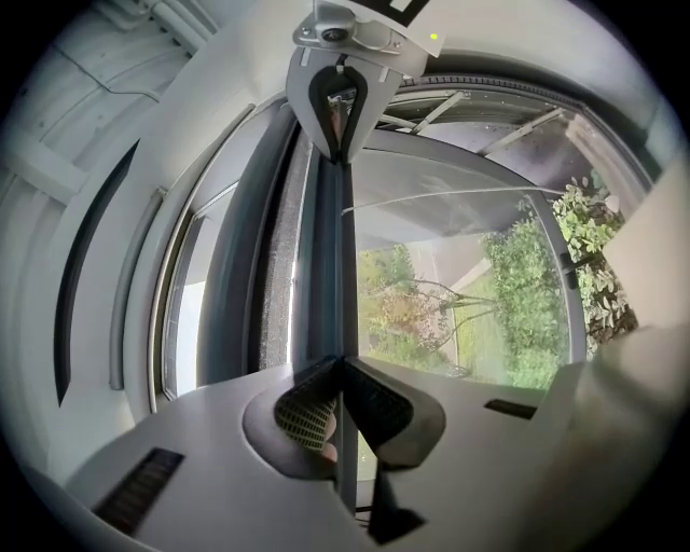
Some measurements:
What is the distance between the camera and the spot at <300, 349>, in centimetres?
11.1 centimetres
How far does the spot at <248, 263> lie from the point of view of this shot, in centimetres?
12.9 centimetres
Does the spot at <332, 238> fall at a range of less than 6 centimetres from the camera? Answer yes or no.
No
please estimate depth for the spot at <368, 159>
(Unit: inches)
14.1 inches
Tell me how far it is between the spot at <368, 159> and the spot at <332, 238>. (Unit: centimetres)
35.1 centimetres
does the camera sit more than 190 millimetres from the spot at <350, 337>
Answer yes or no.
No
